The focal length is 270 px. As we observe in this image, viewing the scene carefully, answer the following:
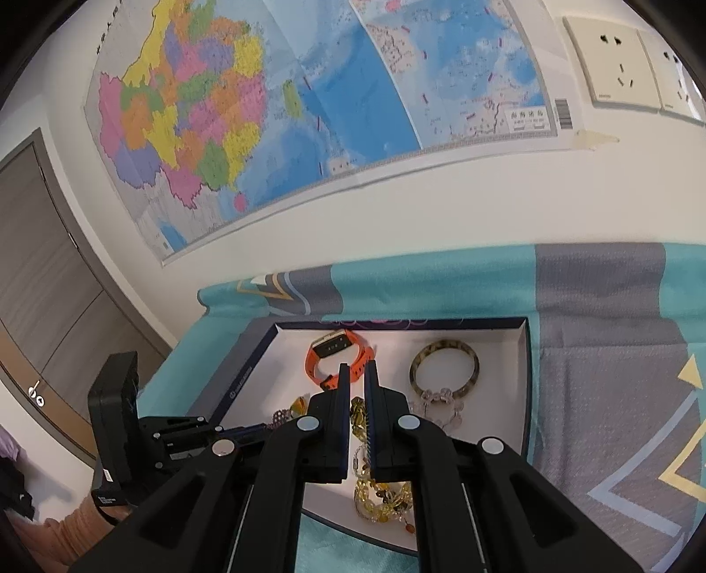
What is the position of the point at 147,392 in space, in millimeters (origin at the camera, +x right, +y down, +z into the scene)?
(-437, 184, 423)

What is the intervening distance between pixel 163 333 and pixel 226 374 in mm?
1268

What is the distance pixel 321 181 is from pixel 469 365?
25.1 cm

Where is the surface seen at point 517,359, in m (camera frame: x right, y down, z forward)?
(0.136, 0.046, 0.196)

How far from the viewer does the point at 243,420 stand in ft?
0.885

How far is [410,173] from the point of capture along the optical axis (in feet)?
0.803

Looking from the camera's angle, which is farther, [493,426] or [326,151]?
[326,151]

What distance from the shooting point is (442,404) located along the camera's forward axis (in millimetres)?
197

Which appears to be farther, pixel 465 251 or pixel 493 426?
pixel 465 251

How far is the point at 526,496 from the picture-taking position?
0.044 m

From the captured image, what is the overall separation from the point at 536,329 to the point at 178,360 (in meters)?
0.595

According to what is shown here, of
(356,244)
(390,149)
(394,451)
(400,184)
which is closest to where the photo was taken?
(394,451)

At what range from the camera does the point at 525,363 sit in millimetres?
182

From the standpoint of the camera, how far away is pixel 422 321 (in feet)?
0.792

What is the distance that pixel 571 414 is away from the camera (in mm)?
139

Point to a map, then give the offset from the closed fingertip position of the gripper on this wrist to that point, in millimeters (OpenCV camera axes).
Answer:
(309, 88), offset (-48, -257, 79)

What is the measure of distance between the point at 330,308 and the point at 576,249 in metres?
0.331

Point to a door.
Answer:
(44, 265)

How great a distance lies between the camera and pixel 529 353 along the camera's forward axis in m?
0.167
